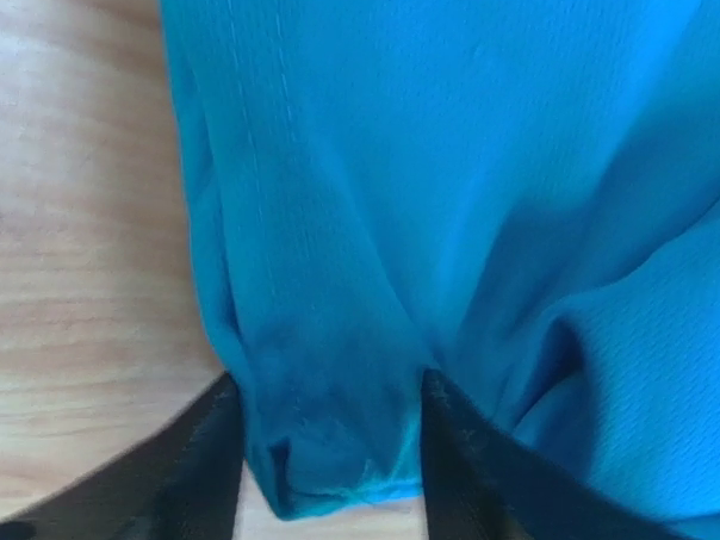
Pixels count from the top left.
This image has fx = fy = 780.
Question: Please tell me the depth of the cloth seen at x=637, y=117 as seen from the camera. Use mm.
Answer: 134

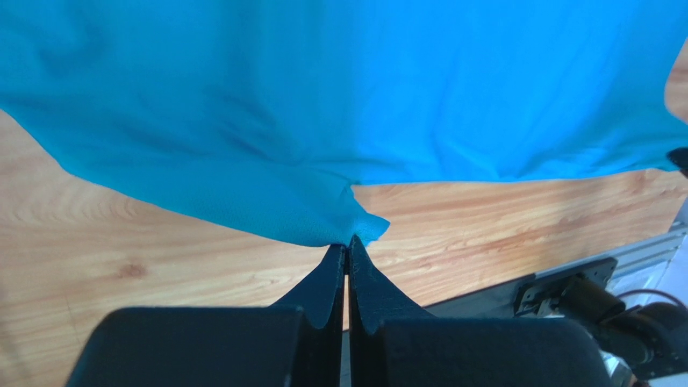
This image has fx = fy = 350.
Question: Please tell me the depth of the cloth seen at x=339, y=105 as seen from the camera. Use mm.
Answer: 245

